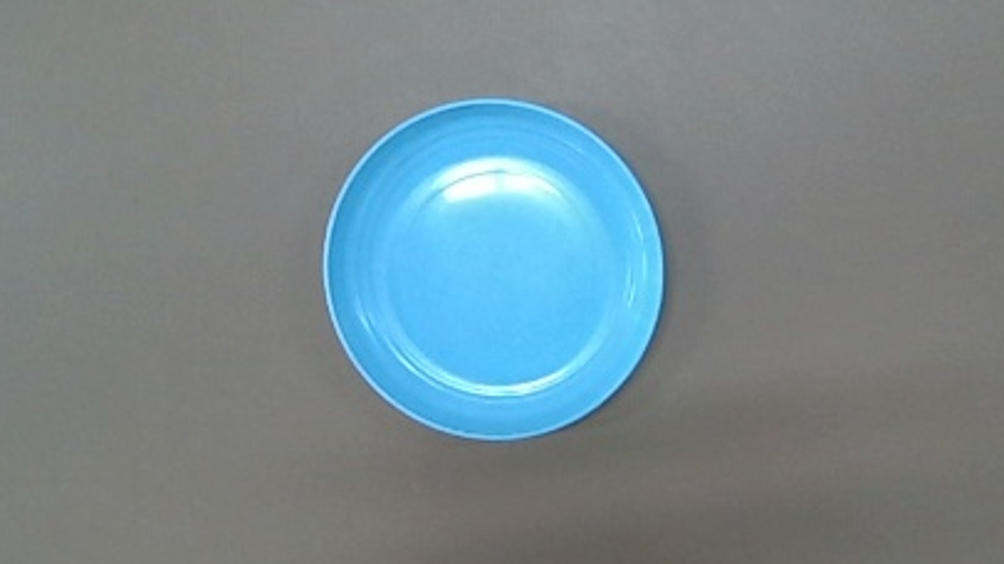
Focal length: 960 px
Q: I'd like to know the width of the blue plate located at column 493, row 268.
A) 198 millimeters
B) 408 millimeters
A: A)
